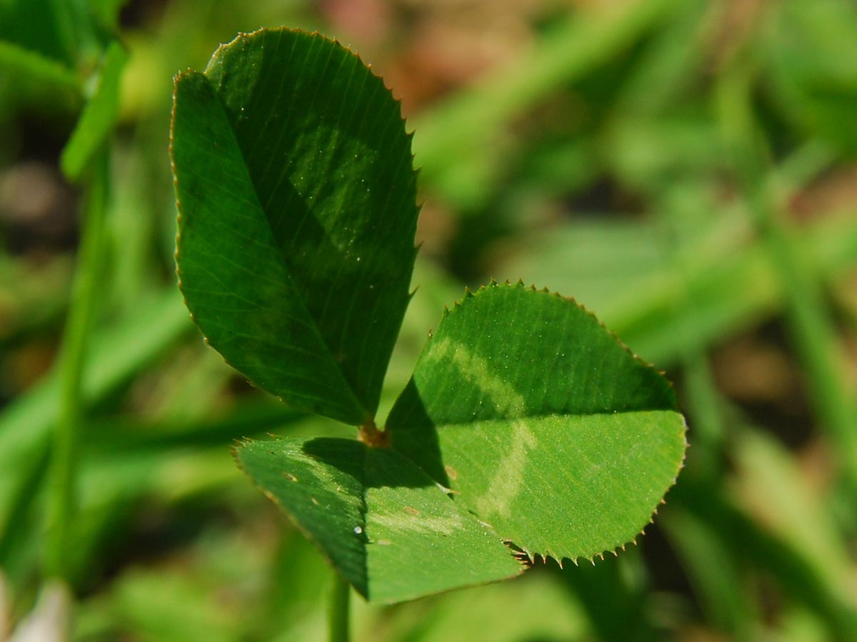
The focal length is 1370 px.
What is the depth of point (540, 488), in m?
0.063
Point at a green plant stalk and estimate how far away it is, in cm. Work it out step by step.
Position in the image: (76, 376)
Opposite edges: (51, 574), (103, 153)
Span in pixels = √((103 - 51)² + (574 - 153)²) = 424 px
Actual span ≈ 2.6 cm
Distance from the camera = focal length × actual span / span in pixels = 1370 × 2.6 / 424 = 8.4 cm
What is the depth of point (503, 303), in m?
0.064
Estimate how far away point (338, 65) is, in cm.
6.2
